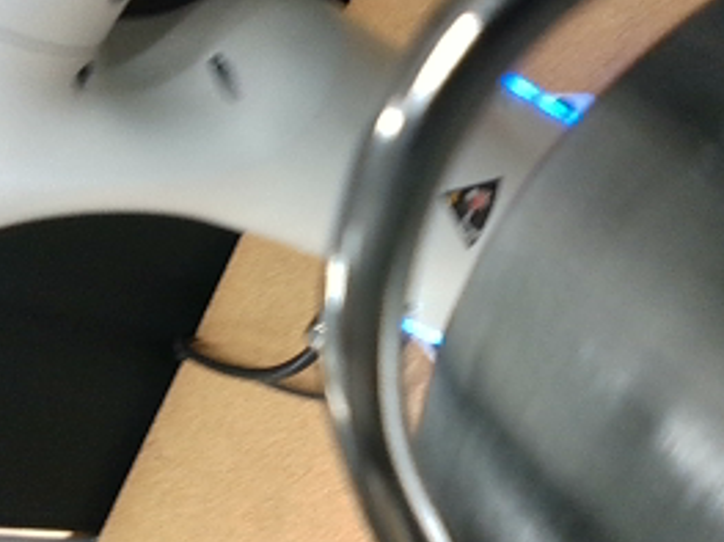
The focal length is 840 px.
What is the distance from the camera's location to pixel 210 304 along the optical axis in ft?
2.41

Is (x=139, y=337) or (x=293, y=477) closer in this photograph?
(x=293, y=477)

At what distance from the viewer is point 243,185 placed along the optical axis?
1.124 ft

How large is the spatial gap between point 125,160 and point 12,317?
15.36 inches

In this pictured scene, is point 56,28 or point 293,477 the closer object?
point 56,28

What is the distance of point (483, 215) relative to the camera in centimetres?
39.9

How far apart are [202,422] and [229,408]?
0.04 meters

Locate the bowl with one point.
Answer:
(631, 378)

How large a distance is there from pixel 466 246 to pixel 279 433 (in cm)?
27.8

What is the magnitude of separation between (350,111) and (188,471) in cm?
43.2

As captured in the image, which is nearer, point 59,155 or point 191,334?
point 59,155

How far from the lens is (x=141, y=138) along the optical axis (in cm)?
32.3

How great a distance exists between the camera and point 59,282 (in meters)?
0.67

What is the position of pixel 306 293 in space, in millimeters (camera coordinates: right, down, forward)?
(-42, 17, 642)

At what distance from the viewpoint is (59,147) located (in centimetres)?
30.6

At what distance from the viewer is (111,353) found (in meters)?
0.71

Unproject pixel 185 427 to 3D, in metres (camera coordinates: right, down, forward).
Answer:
(-0.148, 0.132, 0.709)

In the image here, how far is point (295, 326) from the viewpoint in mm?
641
